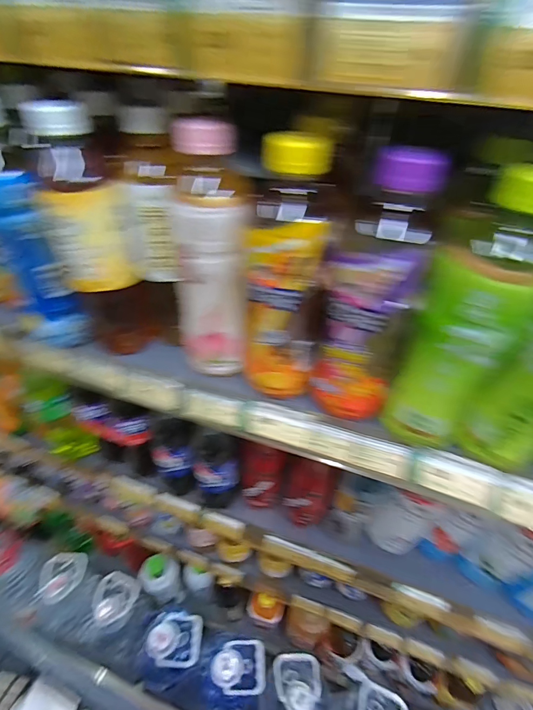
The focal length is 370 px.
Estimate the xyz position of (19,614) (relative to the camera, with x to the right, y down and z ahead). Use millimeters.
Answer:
(-643, 677, 967)

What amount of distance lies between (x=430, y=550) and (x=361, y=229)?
515mm

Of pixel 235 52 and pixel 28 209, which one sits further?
pixel 28 209

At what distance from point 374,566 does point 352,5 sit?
0.654 metres

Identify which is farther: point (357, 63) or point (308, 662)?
point (308, 662)

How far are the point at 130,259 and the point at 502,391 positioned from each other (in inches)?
12.41

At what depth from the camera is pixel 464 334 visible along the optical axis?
0.764 ft

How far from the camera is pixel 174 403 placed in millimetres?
377

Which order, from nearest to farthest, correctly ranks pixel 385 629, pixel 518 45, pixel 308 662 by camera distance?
pixel 518 45 → pixel 385 629 → pixel 308 662

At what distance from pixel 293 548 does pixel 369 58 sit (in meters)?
0.574

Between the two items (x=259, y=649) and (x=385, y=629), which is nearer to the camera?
(x=385, y=629)

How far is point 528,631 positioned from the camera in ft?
1.612

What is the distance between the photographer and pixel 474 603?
1.737 ft

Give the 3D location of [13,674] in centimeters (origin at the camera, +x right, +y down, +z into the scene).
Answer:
(-42.1, 53.1, 61.8)

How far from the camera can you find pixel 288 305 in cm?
27.5

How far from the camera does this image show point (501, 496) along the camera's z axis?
309 mm

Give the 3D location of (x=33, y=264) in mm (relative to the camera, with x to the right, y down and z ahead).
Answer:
(-204, -79, 325)

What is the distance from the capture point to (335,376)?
315 millimetres

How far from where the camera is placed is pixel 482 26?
0.159 m

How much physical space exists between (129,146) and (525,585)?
2.186ft

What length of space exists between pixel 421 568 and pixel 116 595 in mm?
742

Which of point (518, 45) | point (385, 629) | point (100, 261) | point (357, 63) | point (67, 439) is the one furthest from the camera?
point (385, 629)

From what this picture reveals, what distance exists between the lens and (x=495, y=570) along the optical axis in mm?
500
